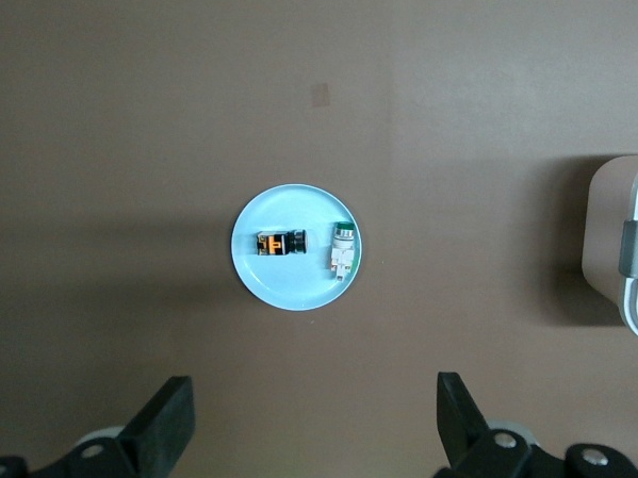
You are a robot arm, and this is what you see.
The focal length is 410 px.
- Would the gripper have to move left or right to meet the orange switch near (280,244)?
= left
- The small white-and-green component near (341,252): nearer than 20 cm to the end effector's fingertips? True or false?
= false
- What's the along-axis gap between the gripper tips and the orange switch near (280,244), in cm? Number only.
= 41
